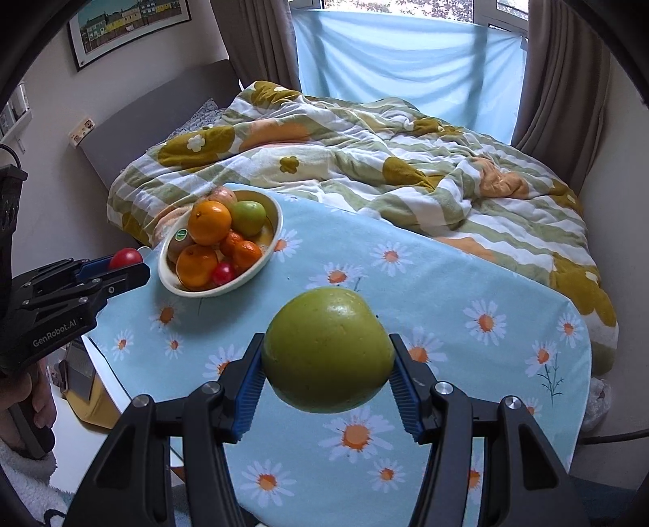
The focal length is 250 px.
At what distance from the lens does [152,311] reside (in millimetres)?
303

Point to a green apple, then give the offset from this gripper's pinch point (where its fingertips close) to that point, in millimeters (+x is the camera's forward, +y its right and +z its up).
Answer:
(327, 355), offset (-43, 0, 9)

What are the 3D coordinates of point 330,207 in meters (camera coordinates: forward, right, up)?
(0.383, 0.009, 0.109)

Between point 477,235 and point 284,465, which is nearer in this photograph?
point 284,465

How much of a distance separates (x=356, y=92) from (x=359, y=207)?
1118 mm

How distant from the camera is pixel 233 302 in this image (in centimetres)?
30.0

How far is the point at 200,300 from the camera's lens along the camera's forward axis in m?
0.307

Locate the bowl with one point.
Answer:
(273, 239)

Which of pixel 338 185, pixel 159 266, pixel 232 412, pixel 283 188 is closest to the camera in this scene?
pixel 232 412

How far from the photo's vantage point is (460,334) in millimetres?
245

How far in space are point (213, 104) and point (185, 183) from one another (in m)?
0.799

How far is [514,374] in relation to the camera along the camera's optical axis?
20.6cm

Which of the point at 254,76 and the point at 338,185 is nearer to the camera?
the point at 338,185

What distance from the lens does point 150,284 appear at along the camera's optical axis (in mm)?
332

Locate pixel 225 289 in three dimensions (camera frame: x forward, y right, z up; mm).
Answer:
(273, -115, -14)

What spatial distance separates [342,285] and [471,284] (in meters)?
0.166

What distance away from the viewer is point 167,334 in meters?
0.281

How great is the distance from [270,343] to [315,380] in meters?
0.024

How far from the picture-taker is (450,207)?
1.762 ft
